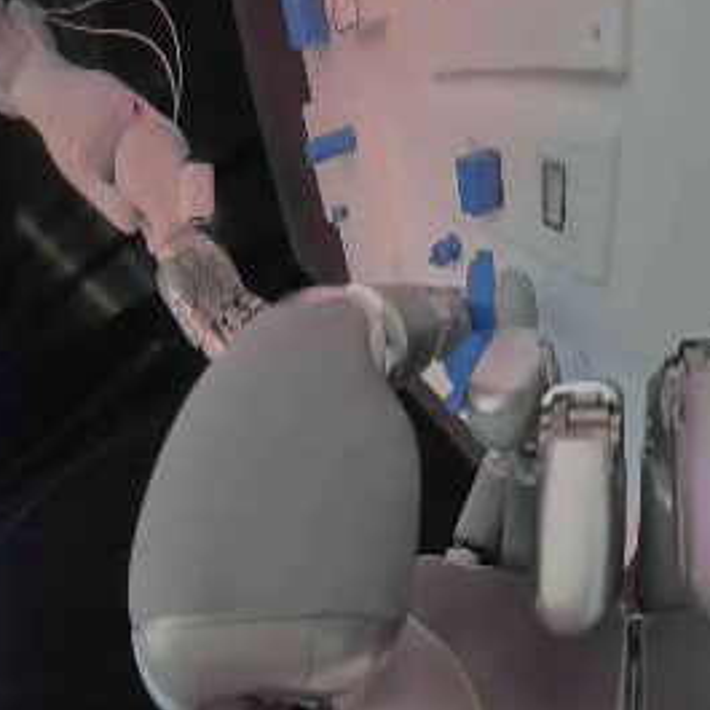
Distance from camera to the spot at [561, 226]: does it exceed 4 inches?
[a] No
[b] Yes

b

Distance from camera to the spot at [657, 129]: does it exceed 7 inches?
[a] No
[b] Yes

a

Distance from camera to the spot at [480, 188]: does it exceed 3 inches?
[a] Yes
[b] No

a

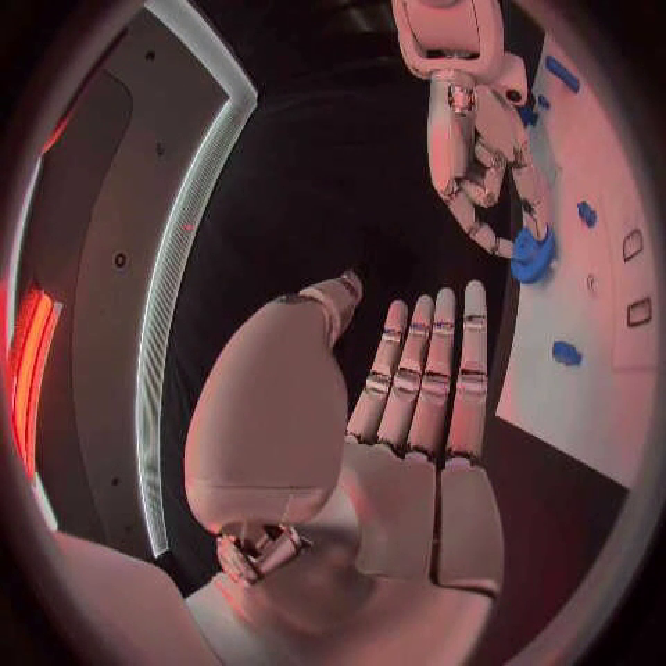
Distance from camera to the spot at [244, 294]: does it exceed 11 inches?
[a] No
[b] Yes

b

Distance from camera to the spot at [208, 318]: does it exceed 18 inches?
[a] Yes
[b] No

a

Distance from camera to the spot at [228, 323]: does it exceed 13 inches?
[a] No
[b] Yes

b

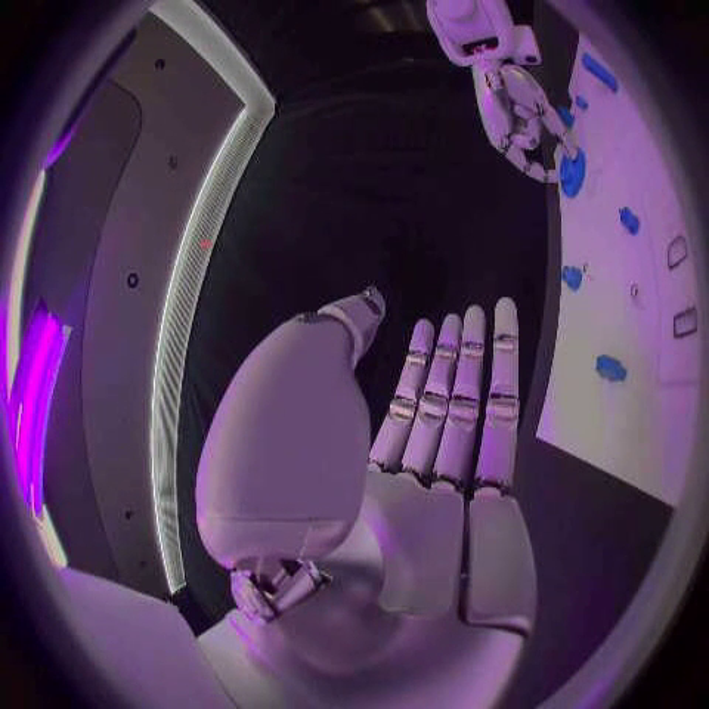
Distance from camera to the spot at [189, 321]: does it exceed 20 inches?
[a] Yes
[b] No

a

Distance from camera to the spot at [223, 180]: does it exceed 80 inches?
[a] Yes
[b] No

b

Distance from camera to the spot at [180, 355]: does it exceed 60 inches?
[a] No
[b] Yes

a

